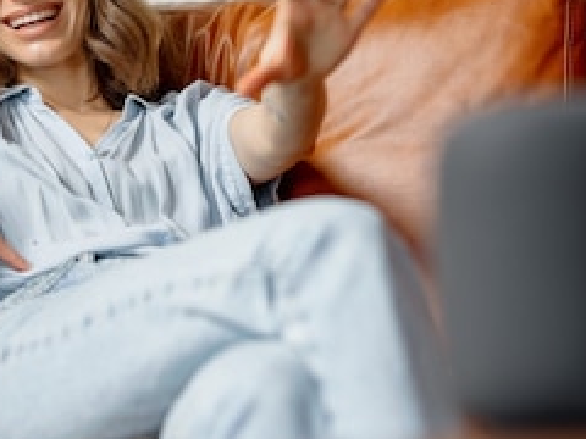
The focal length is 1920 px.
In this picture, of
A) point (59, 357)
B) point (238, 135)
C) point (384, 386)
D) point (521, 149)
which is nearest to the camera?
point (521, 149)

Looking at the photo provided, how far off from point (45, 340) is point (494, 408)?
840 mm

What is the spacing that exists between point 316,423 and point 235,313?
0.45 feet

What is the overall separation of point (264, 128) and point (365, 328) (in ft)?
2.10

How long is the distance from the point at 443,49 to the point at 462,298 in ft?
4.17

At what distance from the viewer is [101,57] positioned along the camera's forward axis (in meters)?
2.20

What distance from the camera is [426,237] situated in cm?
212

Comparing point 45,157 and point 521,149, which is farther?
point 45,157

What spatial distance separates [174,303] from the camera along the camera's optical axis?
1557 mm

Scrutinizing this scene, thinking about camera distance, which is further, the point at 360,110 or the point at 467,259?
the point at 360,110

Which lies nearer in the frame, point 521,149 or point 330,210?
point 521,149

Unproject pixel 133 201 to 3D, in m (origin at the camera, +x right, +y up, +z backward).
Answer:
(-0.17, 0.02, -2.02)

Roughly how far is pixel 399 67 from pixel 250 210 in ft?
0.84

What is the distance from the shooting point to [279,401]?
1393 mm

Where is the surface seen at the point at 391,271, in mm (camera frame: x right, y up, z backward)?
(72, -38, -1398)

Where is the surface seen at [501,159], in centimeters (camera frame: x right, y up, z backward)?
(10, 3, -89)

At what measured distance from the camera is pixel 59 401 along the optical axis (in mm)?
1633

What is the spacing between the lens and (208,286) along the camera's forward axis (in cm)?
153

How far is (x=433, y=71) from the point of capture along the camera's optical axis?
215 cm

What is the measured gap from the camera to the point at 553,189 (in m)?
0.88

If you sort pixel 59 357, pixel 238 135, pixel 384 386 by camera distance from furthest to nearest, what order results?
pixel 238 135, pixel 59 357, pixel 384 386

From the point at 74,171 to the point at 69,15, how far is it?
23cm

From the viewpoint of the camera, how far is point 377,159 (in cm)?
213
